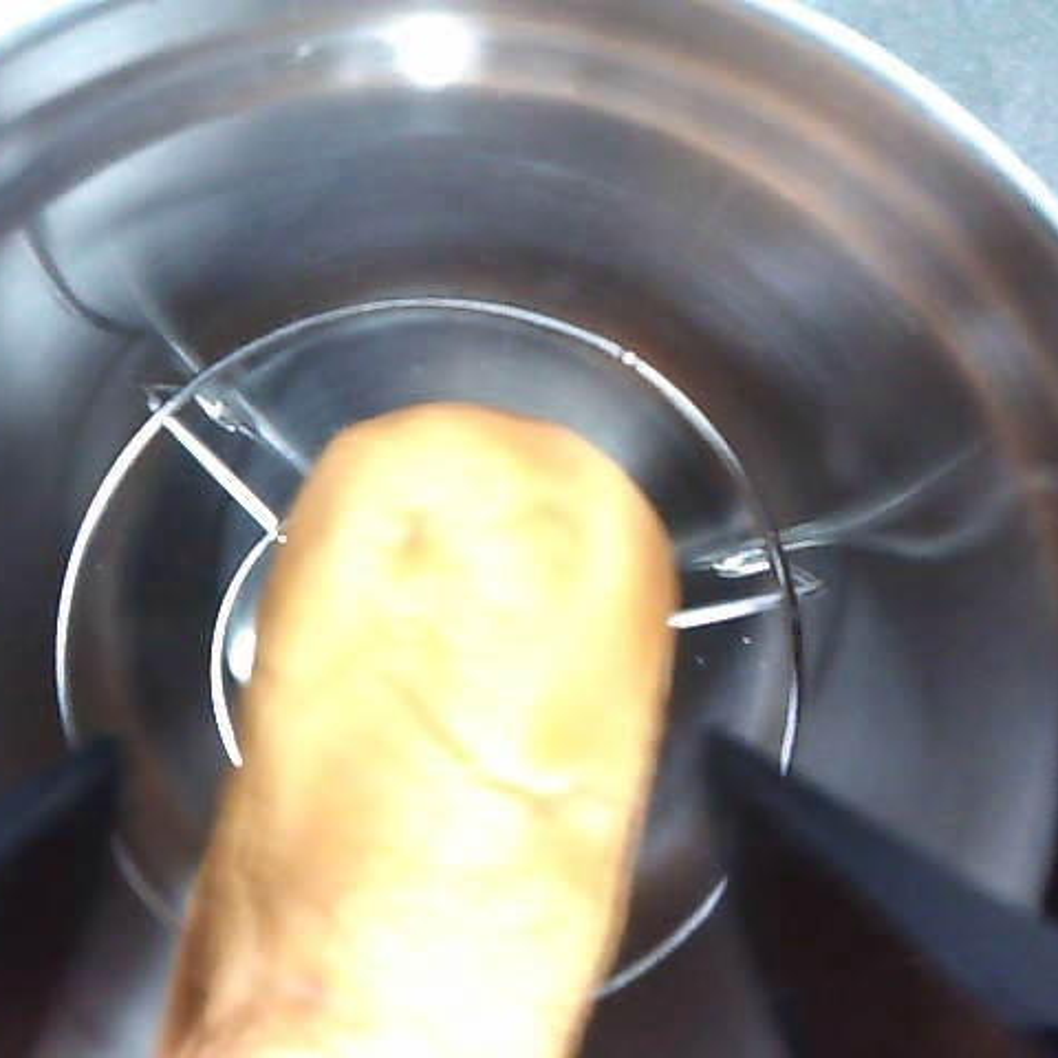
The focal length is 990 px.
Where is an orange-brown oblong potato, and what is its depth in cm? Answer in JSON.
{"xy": [448, 752], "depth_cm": 10.2}
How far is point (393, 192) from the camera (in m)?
0.135
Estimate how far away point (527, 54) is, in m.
0.117
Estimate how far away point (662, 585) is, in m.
0.116
